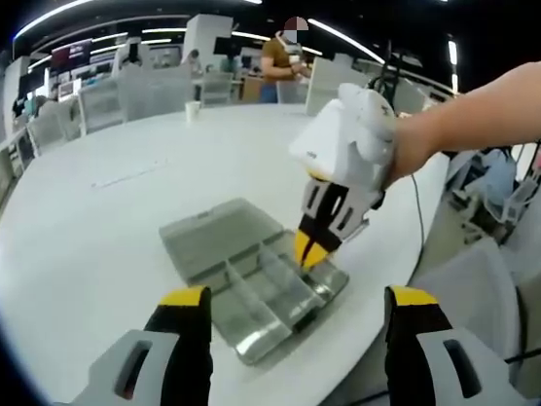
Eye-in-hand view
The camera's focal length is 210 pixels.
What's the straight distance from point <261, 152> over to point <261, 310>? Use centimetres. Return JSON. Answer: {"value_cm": 49.2}
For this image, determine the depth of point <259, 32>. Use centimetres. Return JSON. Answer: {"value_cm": 384.1}
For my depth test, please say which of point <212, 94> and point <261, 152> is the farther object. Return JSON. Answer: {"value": "point <212, 94>"}
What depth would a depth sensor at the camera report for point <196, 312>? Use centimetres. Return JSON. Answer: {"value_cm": 8.0}
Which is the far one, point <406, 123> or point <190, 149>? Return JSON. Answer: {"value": "point <190, 149>"}
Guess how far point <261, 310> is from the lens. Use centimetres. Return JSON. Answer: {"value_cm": 20.1}
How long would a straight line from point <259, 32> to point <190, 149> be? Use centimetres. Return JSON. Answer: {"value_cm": 519.3}
